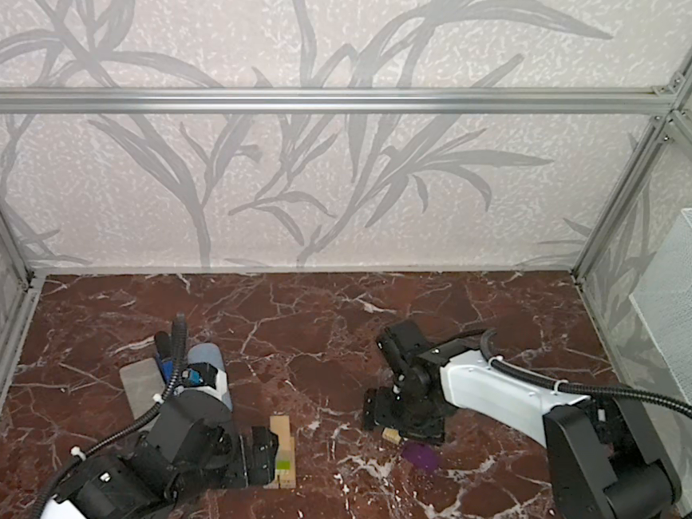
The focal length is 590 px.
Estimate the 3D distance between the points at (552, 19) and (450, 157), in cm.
26.4
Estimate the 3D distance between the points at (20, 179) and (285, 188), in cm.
49.8
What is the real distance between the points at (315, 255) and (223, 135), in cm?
33.8
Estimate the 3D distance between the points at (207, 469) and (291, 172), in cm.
65.1
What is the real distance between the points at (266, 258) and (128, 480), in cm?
78.5
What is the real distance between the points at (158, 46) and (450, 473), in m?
0.82
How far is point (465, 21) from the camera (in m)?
0.90
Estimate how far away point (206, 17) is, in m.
0.89
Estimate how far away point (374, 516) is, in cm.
90.9
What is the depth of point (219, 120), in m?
1.02
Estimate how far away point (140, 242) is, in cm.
122.7
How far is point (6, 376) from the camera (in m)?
1.10
